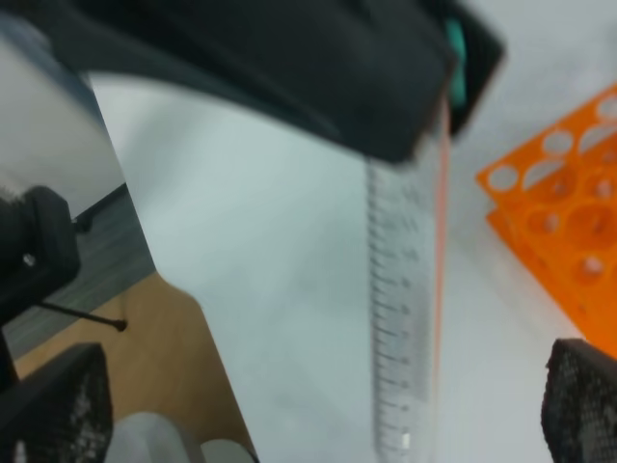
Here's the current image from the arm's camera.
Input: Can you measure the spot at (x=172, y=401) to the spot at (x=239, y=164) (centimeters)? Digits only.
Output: 114.6
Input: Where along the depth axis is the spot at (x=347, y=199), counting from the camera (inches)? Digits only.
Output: 18.1
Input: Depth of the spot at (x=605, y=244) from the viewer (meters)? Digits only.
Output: 0.305
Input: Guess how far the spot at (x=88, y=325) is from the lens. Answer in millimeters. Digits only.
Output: 1744
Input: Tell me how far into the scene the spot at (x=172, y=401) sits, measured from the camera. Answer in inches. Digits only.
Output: 59.6
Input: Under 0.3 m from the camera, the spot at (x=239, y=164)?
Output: No.
